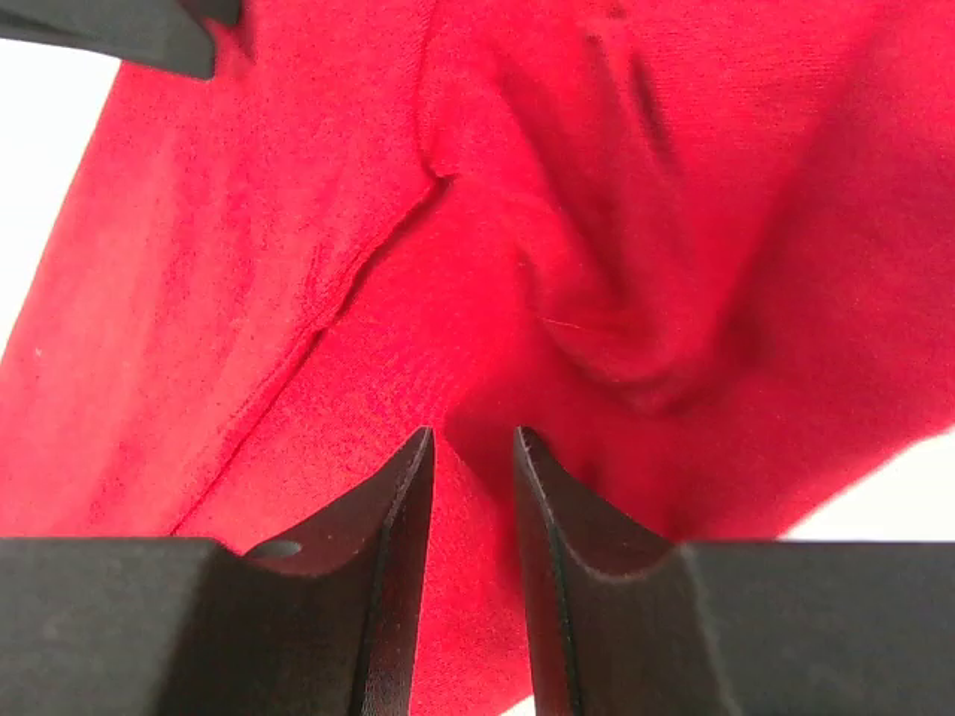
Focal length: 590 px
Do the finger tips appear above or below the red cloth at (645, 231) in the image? below
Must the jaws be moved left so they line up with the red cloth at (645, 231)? no
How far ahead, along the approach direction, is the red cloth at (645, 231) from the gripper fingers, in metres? roughly 0.021 metres
